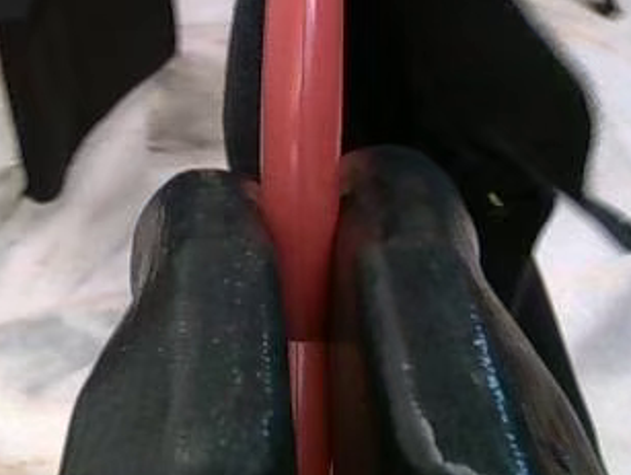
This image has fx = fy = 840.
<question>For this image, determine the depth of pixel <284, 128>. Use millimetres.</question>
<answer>89 mm.</answer>
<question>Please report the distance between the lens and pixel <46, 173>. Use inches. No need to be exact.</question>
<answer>42 in.</answer>
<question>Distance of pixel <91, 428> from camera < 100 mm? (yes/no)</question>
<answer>Yes.</answer>
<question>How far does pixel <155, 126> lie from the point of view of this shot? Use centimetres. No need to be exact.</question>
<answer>121 cm.</answer>
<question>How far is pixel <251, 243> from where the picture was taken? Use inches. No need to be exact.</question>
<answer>3 in.</answer>
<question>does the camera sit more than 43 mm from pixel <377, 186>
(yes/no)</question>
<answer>Yes.</answer>
